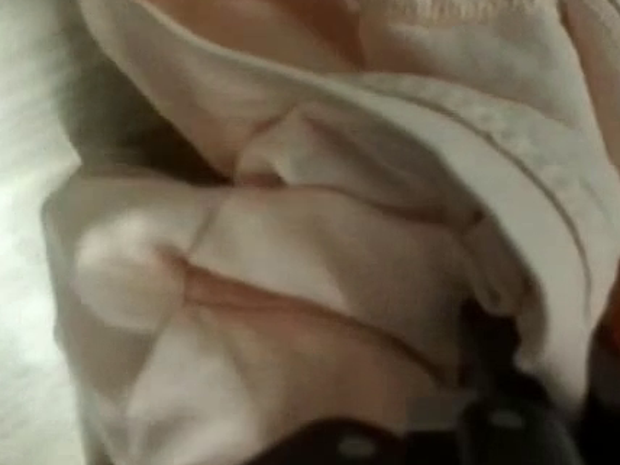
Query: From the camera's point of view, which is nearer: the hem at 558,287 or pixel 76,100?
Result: hem at 558,287
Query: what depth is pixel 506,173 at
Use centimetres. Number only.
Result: 14.4
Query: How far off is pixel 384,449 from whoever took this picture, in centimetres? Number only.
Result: 12.1
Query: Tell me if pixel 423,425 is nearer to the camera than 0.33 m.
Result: Yes
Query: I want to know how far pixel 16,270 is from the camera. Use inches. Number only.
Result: 11.8
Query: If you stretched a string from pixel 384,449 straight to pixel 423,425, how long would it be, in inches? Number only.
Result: 0.6
